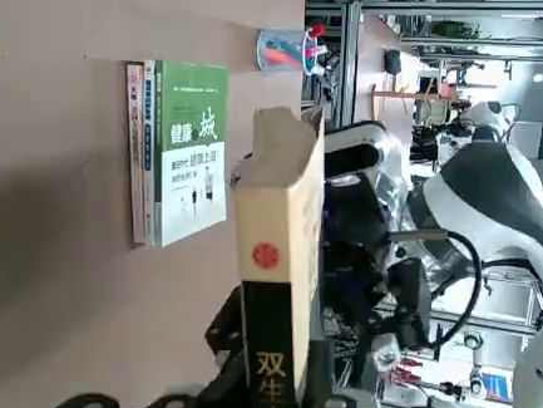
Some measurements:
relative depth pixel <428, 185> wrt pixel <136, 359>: -29.7 cm
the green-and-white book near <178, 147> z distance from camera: 65.8 cm
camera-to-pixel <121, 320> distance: 65.7 cm
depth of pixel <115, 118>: 60.3 cm
